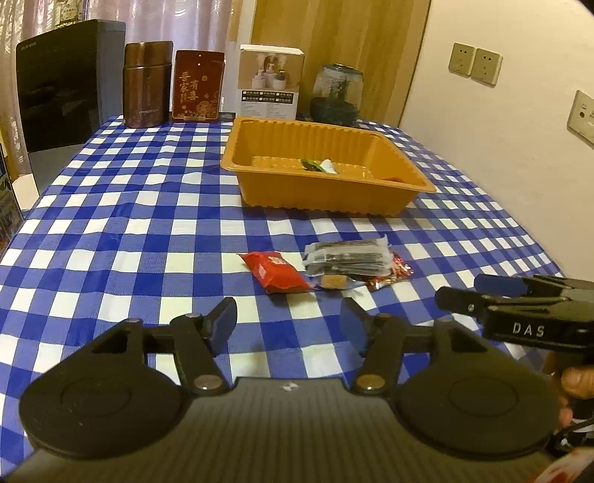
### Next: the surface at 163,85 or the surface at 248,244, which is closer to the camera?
The surface at 248,244

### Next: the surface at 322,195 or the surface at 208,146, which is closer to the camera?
The surface at 322,195

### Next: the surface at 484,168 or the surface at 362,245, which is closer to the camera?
The surface at 362,245

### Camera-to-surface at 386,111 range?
77.5 cm

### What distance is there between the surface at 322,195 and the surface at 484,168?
48.4 cm

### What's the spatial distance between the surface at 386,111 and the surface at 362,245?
68.8 cm

